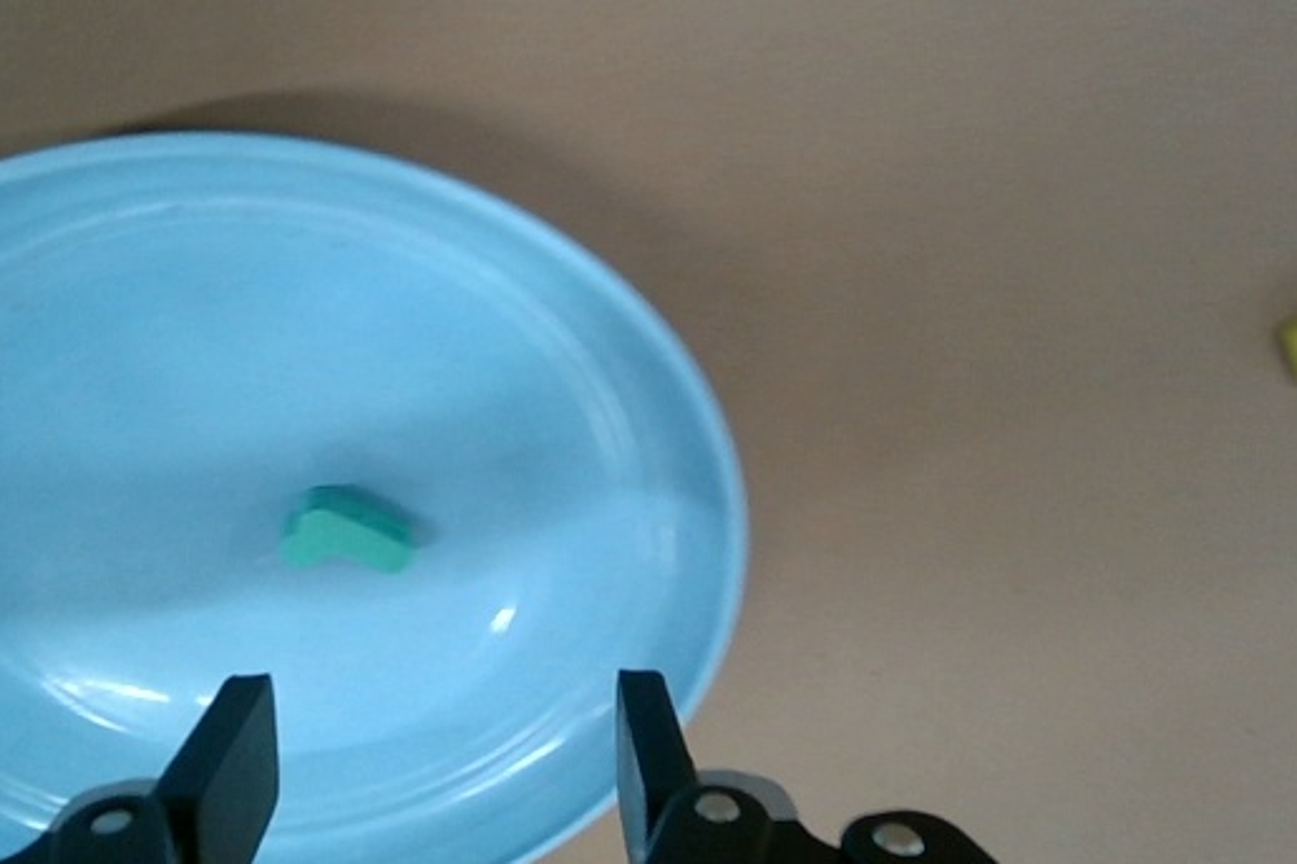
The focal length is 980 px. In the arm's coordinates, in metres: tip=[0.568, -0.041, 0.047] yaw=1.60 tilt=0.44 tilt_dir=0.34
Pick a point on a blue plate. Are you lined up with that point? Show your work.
Blue plate: pixel (16, 432)
Where the gripper would land: (425, 538)
Gap right in the image ≈ -0.074 m
Gap up in the image ≈ 0.035 m
Image right, in the arm's axes = (cos(yaw), sin(yaw)) = (cos(1.60), sin(1.60)) = (-0.029, 1.000)
Image up, in the arm's axes = (-sin(yaw), cos(yaw)) = (-1.000, -0.029)
Move = gap right × image right + gap up × image up = -0.074 × (-0.029, 1.000) + 0.035 × (-1.000, -0.029) = (-0.033, -0.075) m
New position = tip + move = (0.568, -0.041) + (-0.033, -0.075) = (0.535, -0.116) m
Distance to move = √((-0.033)² + (-0.075)²) = 0.082 m
Lined up (within 0.02 m)? 0.082 ≥ 0.02, so no
